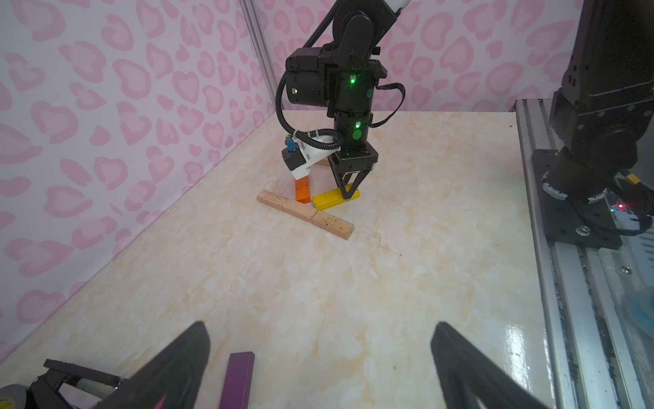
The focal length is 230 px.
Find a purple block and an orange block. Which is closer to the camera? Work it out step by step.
Purple block: at (237, 380), depth: about 27.1 cm
Orange block: at (302, 189), depth: about 48.6 cm
Comparison: 27.1 < 48.6
Answer: purple block
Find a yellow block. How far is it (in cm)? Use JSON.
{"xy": [330, 199], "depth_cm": 44.6}
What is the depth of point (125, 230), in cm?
52.6
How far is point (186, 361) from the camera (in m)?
0.080
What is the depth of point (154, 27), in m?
0.515
